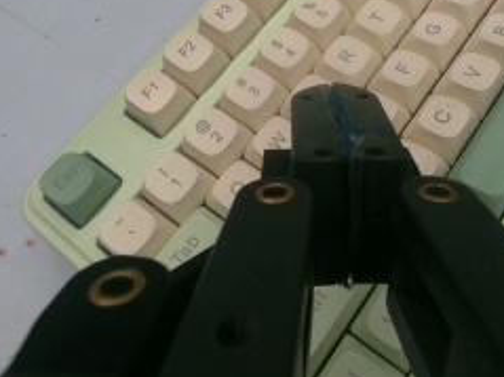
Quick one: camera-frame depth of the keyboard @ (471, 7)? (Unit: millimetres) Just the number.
153
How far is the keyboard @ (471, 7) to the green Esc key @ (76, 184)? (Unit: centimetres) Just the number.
13.9
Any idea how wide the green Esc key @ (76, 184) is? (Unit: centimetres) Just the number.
1.9
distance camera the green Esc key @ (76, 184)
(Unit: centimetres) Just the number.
13.9
